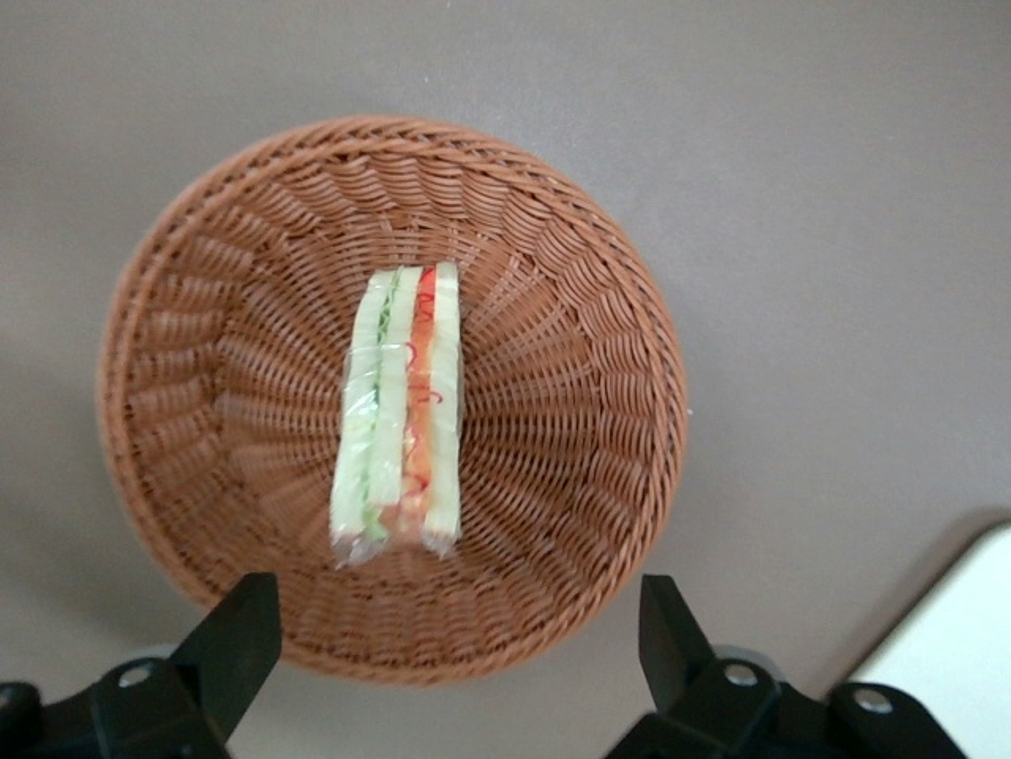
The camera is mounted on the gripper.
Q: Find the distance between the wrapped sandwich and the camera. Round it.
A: Approx. 24 centimetres
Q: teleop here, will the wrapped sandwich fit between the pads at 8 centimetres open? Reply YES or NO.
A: YES
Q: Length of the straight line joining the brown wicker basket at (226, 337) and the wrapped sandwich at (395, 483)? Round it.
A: Approx. 17 centimetres
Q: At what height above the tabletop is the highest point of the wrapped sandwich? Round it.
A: Approx. 13 centimetres
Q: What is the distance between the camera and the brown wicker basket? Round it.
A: Approx. 34 centimetres
